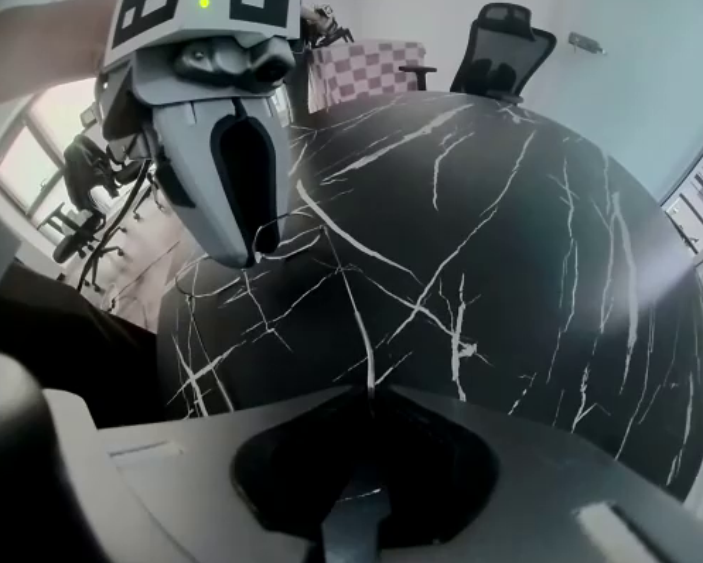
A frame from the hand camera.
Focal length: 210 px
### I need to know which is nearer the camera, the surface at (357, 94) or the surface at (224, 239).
the surface at (224, 239)

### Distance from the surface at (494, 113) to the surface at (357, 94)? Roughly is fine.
106cm

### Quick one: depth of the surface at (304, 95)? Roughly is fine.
131cm

